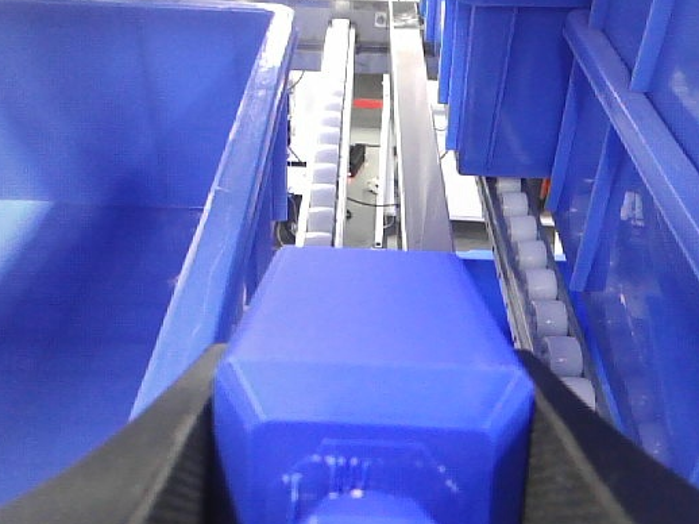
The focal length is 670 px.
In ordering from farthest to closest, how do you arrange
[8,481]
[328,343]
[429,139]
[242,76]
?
[429,139] → [242,76] → [8,481] → [328,343]

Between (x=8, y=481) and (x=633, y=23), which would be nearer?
(x=8, y=481)

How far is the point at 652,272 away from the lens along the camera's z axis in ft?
1.21

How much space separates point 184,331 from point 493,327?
140 mm

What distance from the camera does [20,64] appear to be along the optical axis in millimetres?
486

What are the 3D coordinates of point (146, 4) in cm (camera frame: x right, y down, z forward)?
(-14.2, -18.0, 46.6)

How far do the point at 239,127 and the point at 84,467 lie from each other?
0.28 metres

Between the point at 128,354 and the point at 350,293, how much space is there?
33.9cm

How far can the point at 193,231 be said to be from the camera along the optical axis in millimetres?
532

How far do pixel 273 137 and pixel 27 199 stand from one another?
0.988ft

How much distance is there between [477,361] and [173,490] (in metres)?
0.04

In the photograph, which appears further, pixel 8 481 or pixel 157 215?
pixel 157 215

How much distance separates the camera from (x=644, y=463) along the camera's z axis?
0.267 ft

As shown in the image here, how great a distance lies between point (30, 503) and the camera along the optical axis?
0.07m

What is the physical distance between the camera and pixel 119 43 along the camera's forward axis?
18.68 inches

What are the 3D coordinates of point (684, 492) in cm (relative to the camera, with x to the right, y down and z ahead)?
(3.8, 2.6, 7.6)

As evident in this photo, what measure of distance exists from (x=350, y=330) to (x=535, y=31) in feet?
1.56

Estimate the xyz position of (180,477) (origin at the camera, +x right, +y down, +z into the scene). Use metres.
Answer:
(-0.020, 0.026, 0.082)

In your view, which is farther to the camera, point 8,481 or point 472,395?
point 8,481

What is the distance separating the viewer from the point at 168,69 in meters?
0.48

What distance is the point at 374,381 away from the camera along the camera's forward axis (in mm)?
88

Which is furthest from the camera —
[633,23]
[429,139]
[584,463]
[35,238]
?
[429,139]

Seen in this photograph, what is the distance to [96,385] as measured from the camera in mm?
410
